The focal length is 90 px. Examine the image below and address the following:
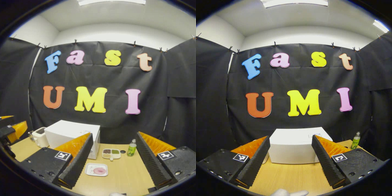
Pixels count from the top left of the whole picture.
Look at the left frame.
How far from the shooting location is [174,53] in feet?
1.950

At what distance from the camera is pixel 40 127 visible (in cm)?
89.4

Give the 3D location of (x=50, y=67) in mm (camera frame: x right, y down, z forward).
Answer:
(-639, -446, 950)

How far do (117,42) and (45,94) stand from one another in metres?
1.167

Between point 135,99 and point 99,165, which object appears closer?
point 99,165

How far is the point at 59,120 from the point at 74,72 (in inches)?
26.85

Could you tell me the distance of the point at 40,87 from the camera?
3.012 ft

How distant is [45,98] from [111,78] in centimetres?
84.6

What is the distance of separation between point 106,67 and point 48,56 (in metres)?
0.821

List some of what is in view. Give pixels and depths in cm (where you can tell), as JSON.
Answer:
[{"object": "white plate", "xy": [96, 169]}, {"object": "green bottle", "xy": [131, 148], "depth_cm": 53.2}, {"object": "white toaster", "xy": [39, 136]}, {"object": "white microwave", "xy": [69, 133], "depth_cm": 56.0}, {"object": "divided tray", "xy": [111, 153], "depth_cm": 59.4}, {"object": "worktop", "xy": [124, 171]}]

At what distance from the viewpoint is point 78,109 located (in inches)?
38.83

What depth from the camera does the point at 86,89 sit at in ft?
3.198

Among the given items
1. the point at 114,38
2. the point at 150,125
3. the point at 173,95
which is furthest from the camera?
the point at 114,38

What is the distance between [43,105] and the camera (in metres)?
0.930

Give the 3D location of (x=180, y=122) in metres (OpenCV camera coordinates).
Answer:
(0.800, 0.277, 0.527)

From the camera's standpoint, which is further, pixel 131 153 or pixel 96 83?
pixel 96 83

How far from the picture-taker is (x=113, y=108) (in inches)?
36.22

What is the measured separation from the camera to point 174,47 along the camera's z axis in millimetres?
570
